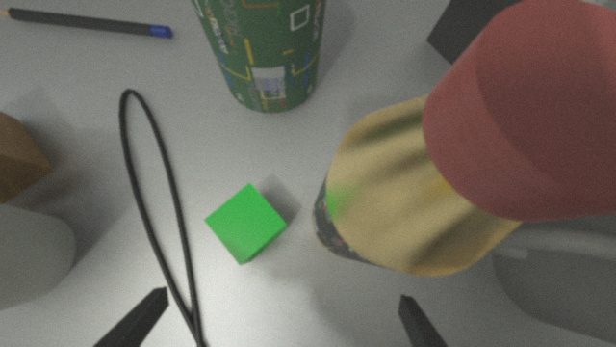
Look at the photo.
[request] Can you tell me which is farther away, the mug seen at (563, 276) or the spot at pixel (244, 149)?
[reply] The spot at pixel (244, 149)
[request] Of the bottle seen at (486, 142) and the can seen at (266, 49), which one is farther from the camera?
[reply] The can
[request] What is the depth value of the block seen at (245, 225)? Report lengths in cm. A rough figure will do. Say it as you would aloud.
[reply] Thirteen centimetres
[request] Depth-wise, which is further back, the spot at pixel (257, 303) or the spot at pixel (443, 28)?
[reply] The spot at pixel (443, 28)
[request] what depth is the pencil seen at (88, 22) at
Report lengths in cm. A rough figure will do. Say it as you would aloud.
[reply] Twenty centimetres
